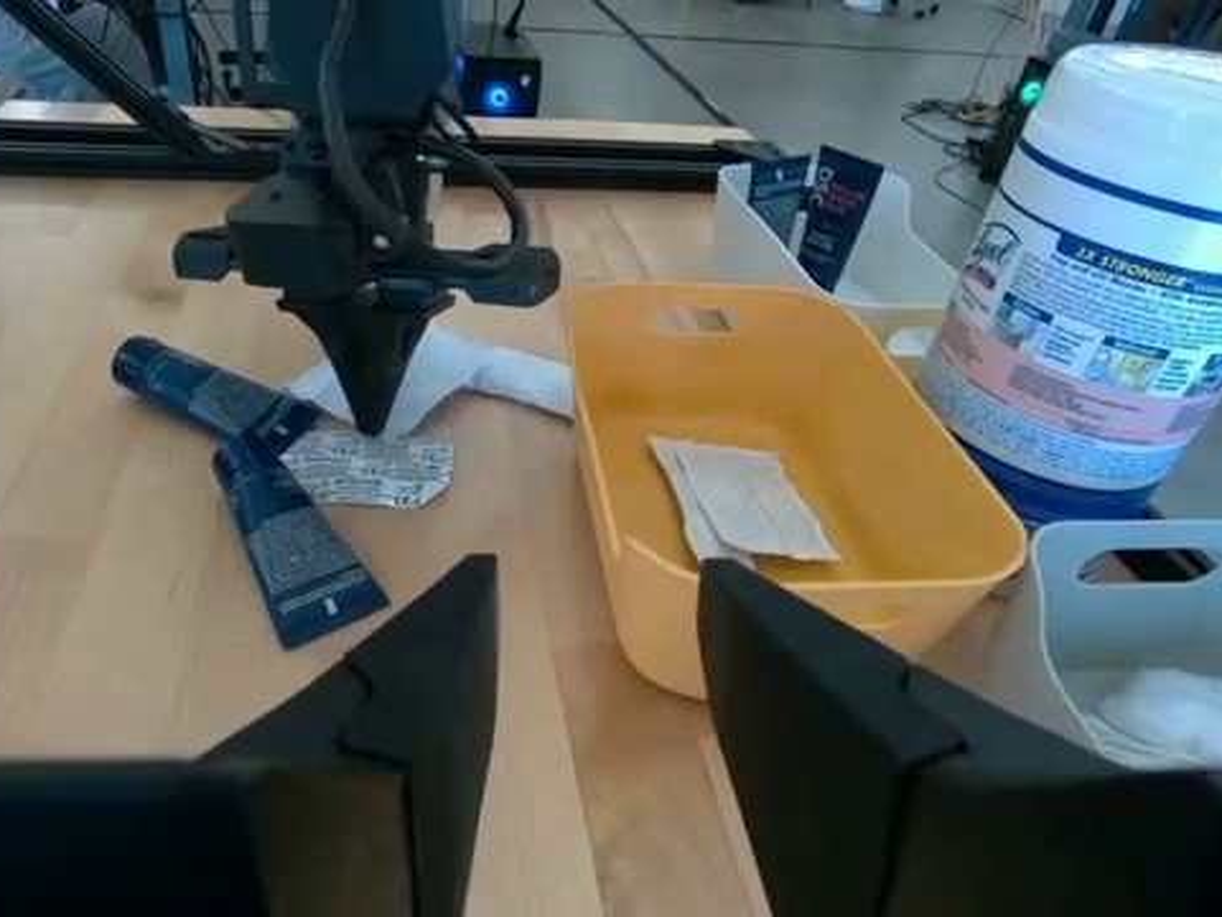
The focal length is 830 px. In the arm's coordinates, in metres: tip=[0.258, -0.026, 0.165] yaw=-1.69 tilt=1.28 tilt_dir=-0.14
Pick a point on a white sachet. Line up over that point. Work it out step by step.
White sachet: at (479, 380)
Where the gripper would land: below the picture
Gap right in the picture ≈ -0.030 m
Gap up in the picture ≈ 0.322 m
Picture right, in the arm's axes = (cos(yaw), sin(yaw)) = (cos(-1.69), sin(-1.69)) = (-0.119, -0.993)
Picture up, in the arm's axes = (-sin(yaw), cos(yaw)) = (0.993, -0.119)
Move = gap right × picture right + gap up × picture up = -0.030 × (-0.119, -0.993) + 0.322 × (0.993, -0.119) = (0.323, -0.009) m
Goal = tip + move = (0.258, -0.026) + (0.323, -0.009) = (0.581, -0.035) m
Length of the move = √(0.323² + (-0.009)²) = 0.323 m
Lined up before moving (within 0.02 m)? 0.323 ≥ 0.02, so no
